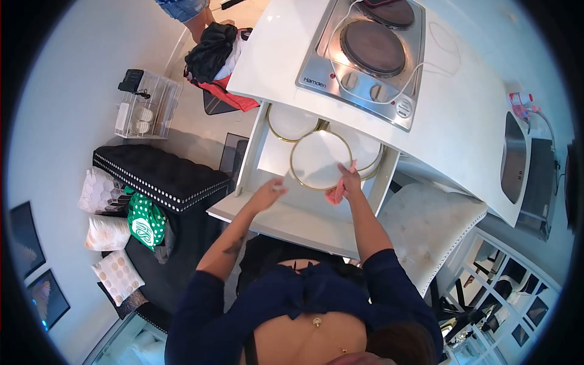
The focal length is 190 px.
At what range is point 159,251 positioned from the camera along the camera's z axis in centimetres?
82.3

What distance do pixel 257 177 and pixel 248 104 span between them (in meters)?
0.628

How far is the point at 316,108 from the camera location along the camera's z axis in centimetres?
38.7

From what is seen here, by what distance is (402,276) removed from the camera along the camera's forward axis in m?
0.286

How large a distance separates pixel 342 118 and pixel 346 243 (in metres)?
0.403

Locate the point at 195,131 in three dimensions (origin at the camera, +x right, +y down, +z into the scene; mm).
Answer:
(-755, -430, 1254)

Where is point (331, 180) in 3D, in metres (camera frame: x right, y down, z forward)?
(0.123, -0.023, 0.606)

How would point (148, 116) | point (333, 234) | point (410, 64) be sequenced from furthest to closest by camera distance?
point (148, 116) → point (333, 234) → point (410, 64)

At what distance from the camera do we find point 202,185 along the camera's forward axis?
88.9 centimetres

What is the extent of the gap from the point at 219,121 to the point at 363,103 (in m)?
1.149

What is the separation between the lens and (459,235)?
387 mm

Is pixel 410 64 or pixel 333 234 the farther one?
pixel 333 234

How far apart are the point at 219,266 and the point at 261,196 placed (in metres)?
0.206

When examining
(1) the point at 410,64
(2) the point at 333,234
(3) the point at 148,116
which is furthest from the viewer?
(3) the point at 148,116

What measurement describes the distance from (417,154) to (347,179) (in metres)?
0.228

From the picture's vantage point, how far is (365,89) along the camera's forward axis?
0.354 meters

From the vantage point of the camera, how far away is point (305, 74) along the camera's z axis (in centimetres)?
35.9

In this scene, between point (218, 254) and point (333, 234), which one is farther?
point (333, 234)

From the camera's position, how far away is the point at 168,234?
0.793 meters

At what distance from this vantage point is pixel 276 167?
805 millimetres

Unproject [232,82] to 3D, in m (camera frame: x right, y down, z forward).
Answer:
(-0.147, -0.250, 0.379)

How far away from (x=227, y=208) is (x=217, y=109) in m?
0.937

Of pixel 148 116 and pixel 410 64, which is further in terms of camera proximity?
pixel 148 116
